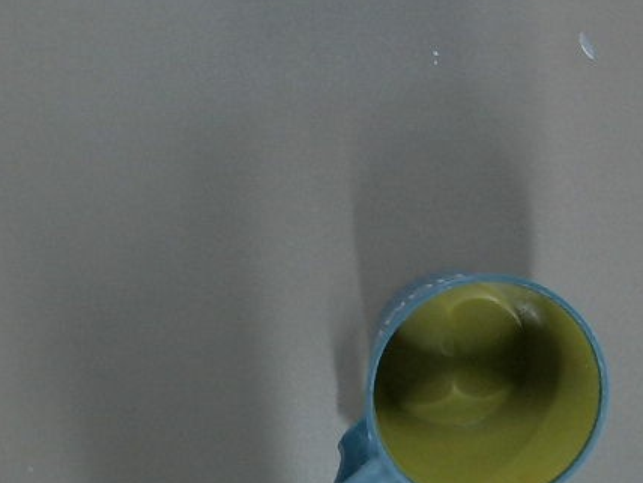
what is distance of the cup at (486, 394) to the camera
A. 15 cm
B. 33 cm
B.
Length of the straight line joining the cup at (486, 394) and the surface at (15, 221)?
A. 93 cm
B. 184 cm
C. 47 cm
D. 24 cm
D.
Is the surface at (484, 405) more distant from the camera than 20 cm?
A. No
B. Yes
B.
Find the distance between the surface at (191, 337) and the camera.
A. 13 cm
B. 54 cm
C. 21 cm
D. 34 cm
D.
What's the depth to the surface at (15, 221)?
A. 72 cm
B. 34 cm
B.
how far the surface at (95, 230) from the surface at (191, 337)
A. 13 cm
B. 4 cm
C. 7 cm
C.
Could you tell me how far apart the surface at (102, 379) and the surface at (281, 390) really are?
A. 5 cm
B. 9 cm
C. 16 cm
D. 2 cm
B.
